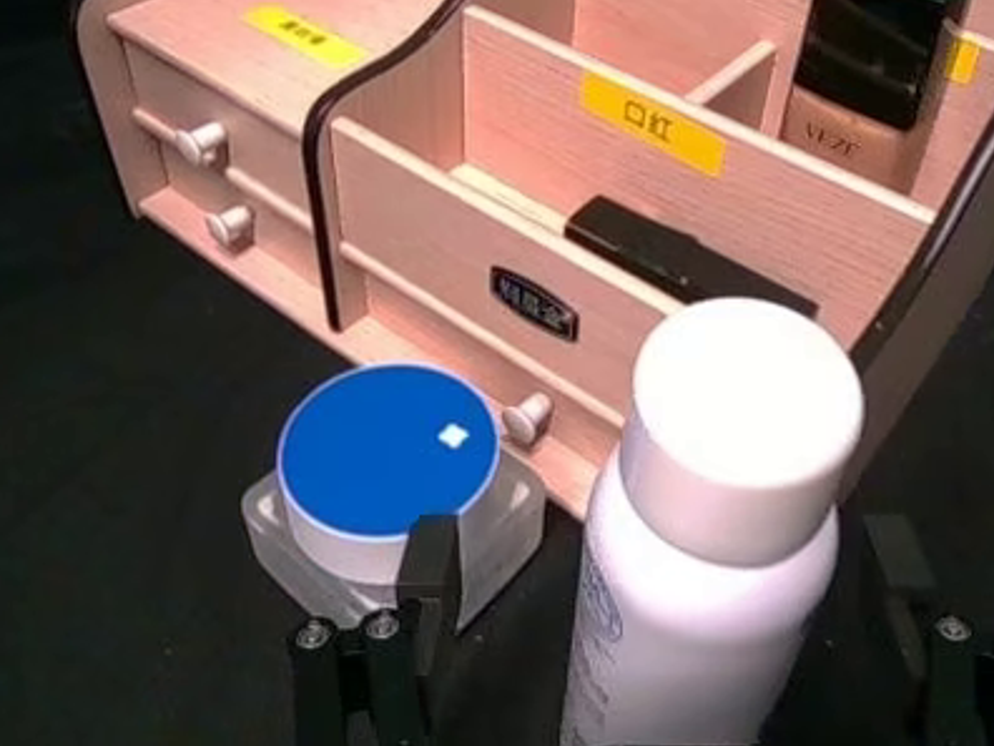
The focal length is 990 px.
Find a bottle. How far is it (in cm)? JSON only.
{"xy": [721, 458], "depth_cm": 13.9}
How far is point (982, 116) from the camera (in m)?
0.284
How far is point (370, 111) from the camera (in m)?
0.296
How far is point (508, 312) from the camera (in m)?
0.277
